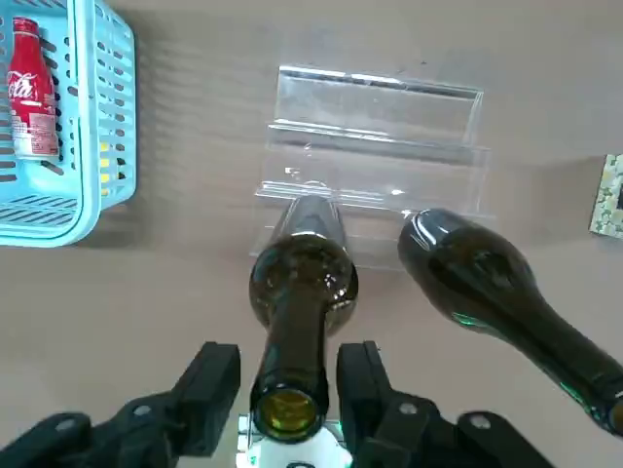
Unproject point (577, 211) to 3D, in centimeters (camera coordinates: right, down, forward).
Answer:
(41.4, -4.2, 58.7)

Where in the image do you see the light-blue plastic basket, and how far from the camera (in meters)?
(83, 117), 0.387 meters

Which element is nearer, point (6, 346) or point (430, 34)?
point (430, 34)

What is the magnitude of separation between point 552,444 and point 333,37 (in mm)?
794

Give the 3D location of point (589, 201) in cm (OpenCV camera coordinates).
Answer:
(43.0, -5.7, 58.4)

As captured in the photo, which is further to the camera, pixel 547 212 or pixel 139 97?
pixel 547 212

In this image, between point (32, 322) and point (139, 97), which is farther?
point (32, 322)

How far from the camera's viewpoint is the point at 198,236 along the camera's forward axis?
0.595 metres

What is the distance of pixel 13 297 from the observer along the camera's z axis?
61.8cm

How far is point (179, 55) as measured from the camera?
53.8 cm

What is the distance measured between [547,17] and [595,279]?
16.16 inches

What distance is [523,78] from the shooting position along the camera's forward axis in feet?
1.787

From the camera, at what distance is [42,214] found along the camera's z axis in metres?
0.479

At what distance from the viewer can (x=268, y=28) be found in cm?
53.0

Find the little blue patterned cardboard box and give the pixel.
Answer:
(610, 198)

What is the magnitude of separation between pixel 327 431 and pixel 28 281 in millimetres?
563

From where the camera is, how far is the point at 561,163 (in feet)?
1.874

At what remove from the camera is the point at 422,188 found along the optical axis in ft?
1.901

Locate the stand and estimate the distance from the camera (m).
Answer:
[376, 145], 0.565 m

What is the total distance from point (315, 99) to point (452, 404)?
564mm
